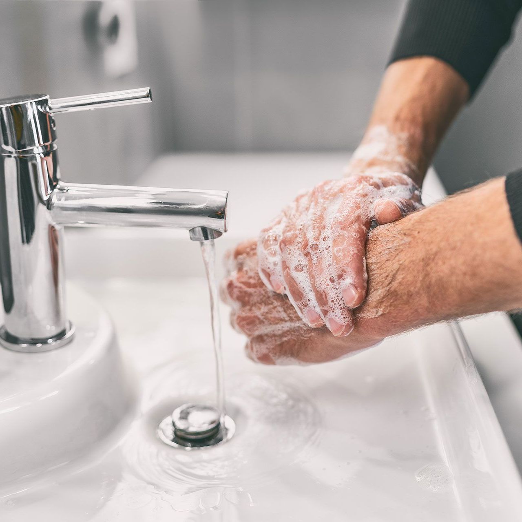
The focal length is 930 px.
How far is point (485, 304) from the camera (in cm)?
50.5
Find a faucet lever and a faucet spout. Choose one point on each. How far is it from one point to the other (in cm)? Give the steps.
Faucet lever: at (100, 100), depth ≈ 53.1 cm
Faucet spout: at (139, 206), depth ≈ 54.0 cm
Gap in the image plane ≈ 6.4 cm
Depth gap = 54.0 - 53.1 = 0.9 cm
Distance = √(gap in the image plane² + depth gap²) = √(6.4² + 0.9²) = 6.5 cm
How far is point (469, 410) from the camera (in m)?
0.571
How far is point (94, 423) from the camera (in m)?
0.574
